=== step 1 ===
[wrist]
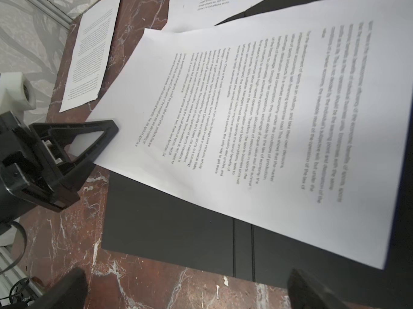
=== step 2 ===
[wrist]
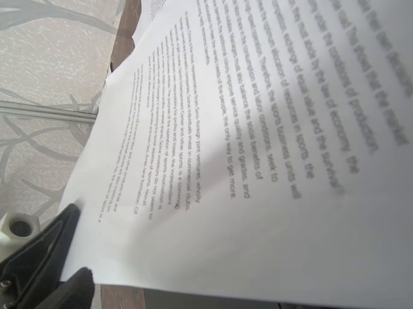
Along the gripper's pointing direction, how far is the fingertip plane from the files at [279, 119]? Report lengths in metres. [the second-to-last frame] 0.143 m
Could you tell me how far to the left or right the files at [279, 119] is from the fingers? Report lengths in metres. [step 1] 0.099 m right
